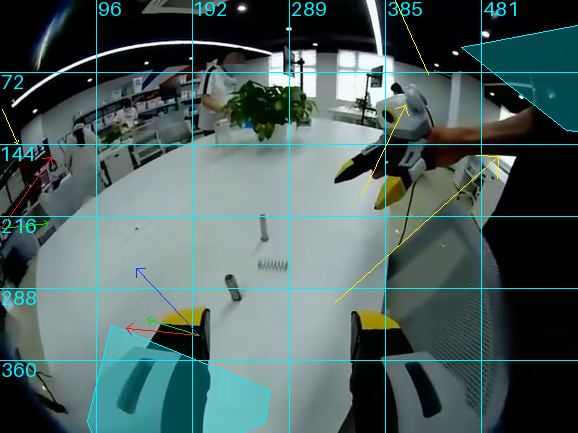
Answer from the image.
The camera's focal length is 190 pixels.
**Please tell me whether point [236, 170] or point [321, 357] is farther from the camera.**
point [236, 170]

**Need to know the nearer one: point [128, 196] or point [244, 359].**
point [244, 359]

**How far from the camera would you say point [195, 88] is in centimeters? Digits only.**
415.0

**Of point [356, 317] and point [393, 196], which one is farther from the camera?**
point [393, 196]

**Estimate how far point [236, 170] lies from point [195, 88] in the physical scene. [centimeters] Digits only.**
572.7

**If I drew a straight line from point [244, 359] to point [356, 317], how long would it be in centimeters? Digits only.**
19.1

